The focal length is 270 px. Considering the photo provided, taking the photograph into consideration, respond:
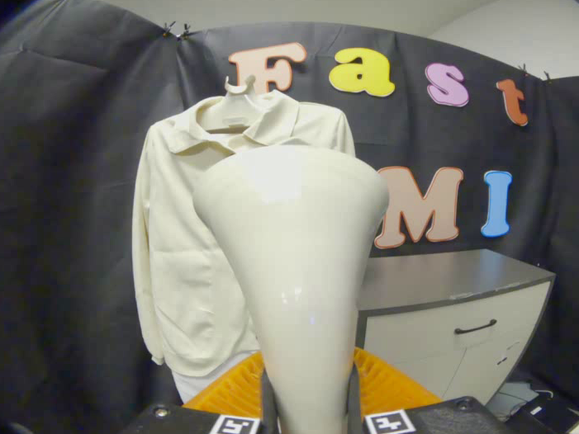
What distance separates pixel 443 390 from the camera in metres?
0.417

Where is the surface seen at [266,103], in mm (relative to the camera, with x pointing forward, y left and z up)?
(431, 45, 230)

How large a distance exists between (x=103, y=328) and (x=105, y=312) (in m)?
0.056

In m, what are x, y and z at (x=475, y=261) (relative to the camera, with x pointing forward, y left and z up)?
(0.579, -0.496, -0.131)

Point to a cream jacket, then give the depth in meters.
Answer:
[184, 258], 0.430 meters

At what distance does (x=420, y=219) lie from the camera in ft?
2.636

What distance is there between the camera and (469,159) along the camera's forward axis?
2.517 feet

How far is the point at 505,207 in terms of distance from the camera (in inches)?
30.49

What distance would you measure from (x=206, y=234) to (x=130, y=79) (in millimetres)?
666

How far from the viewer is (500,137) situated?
0.743 meters

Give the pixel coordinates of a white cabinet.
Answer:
(464, 324)

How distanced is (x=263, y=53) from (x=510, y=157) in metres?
1.026

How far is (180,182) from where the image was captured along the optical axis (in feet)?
1.420

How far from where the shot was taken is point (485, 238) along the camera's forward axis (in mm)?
795

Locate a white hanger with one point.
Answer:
[238,97]

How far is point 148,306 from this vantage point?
443mm

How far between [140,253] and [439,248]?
0.883 m

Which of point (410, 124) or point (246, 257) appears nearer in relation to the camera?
point (246, 257)

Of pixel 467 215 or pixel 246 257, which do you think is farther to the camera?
pixel 467 215

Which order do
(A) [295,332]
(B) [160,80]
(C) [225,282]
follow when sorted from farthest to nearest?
(B) [160,80], (C) [225,282], (A) [295,332]

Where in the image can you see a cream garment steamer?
(296, 275)
